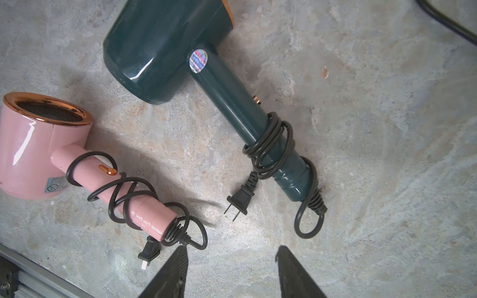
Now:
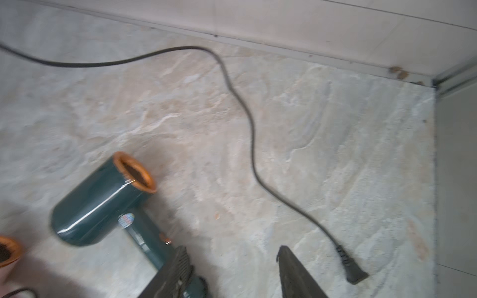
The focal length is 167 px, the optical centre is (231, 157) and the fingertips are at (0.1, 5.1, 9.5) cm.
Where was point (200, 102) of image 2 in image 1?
out of view
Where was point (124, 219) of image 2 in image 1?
[196, 57]
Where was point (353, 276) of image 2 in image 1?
out of view
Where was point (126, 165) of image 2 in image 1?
out of view
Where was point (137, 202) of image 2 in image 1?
[210, 37]
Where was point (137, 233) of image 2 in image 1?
[213, 85]
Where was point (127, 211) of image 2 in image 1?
[197, 46]
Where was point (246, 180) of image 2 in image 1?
[391, 4]
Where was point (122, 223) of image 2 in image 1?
[193, 64]
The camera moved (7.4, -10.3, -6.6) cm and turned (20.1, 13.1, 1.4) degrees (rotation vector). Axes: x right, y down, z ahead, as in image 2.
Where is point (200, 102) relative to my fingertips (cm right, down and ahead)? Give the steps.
In image 1: out of view, so can't triangulate
Depth: about 31.3 cm
Right of the camera: about -5.7 cm
Down from the camera: about -9.6 cm
From the fingertips = (right, down, depth) - fingertips = (-5.7, -9.6, 31.3) - (0.1, 5.1, 9.5) = (-5.8, -14.7, 21.8) cm
Would the fingertips close on that exact spot? no
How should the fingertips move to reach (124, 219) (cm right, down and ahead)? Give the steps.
In image 1: (196, 57)
Lens distortion: small, but non-square pixels can throw off triangulation
Depth: about 22.4 cm
Right of the camera: about -14.3 cm
Down from the camera: about 7.6 cm
From the fingertips = (right, down, depth) - fingertips = (-14.3, 7.6, 22.4) - (0.1, 5.1, 9.5) = (-14.4, 2.5, 12.9) cm
Would the fingertips close on that exact spot? no
